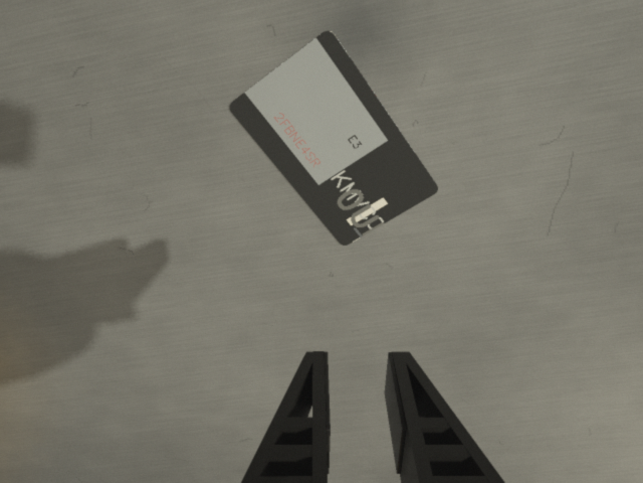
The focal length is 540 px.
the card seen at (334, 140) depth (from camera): 23.6 cm.
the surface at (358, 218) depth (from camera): 25.6 cm.
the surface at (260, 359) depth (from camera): 30.8 cm.
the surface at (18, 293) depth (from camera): 29.2 cm.
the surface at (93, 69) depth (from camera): 22.6 cm.
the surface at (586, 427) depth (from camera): 32.4 cm.
